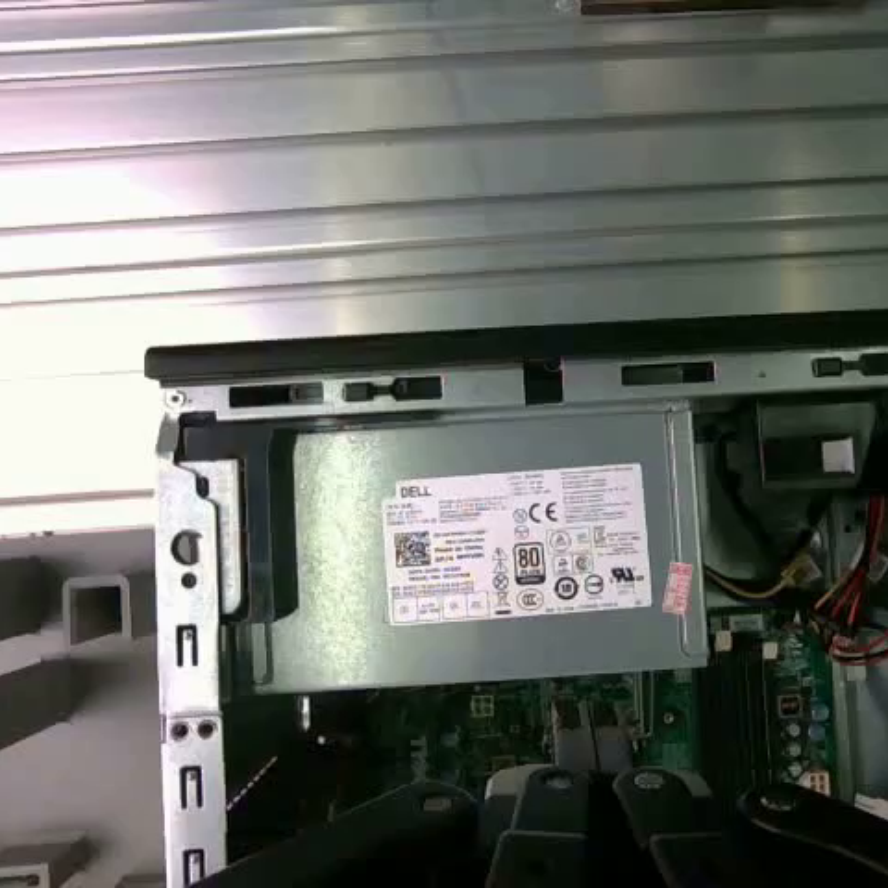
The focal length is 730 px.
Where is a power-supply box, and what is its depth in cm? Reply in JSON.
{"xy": [481, 444], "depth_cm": 21.7}
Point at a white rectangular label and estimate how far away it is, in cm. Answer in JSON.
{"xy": [517, 548], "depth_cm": 21.6}
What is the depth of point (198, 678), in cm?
19.8
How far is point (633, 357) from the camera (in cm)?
21.0
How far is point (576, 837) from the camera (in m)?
0.090
